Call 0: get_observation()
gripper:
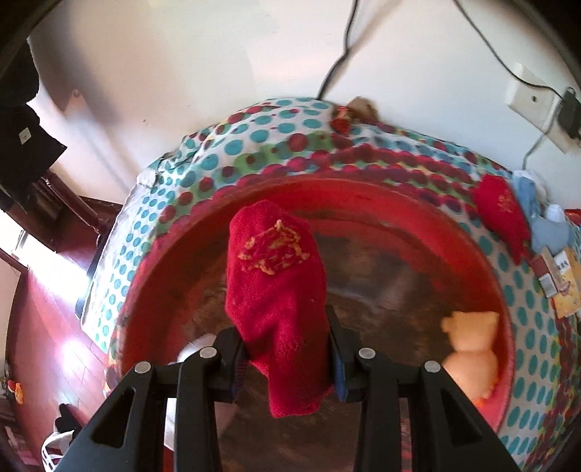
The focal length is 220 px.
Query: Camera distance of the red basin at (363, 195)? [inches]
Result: 7.4 in
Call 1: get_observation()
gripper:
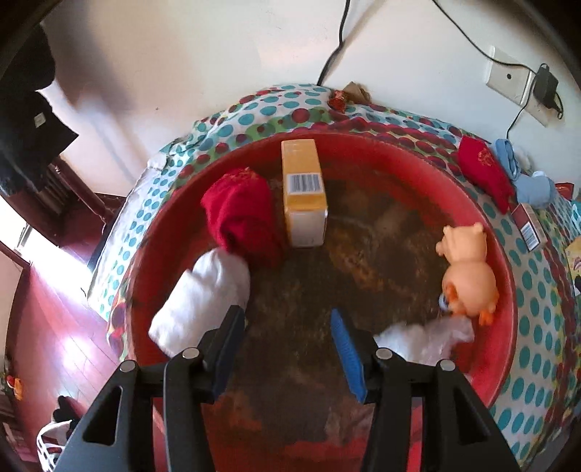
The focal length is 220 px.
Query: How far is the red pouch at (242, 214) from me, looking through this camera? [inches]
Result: 5.6 in
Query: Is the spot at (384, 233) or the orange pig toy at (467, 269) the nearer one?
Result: the orange pig toy at (467, 269)
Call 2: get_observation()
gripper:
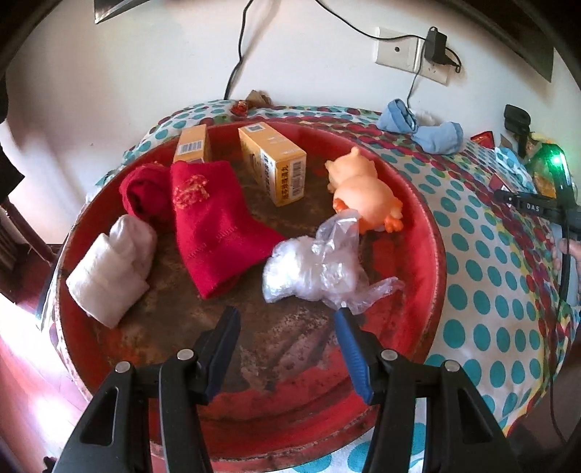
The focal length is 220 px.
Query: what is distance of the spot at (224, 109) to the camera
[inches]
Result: 13.0 in
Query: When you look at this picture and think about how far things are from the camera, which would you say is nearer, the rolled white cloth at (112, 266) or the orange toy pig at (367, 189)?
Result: the rolled white cloth
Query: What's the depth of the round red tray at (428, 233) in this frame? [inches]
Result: 5.4 in
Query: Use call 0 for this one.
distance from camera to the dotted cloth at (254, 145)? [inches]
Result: 9.8 in
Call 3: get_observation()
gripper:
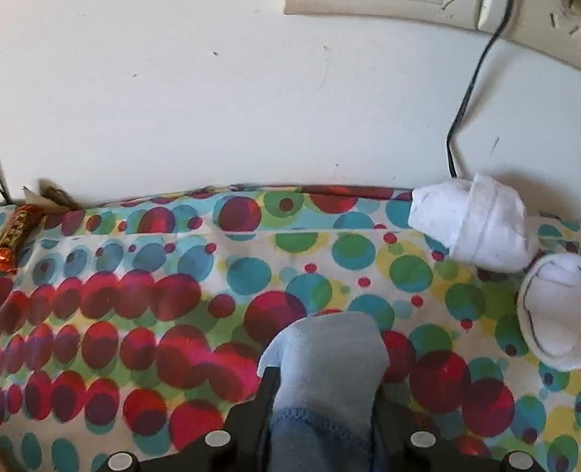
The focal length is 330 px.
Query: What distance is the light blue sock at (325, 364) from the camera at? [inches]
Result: 3.6 in
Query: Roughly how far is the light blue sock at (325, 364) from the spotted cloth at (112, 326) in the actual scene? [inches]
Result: 5.5 in
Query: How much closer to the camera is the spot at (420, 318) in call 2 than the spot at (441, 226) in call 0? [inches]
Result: 1.9 in
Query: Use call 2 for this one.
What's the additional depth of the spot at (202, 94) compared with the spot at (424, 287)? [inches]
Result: 9.2 in
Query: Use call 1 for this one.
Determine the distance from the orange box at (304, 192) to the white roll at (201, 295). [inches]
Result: 3.8 in
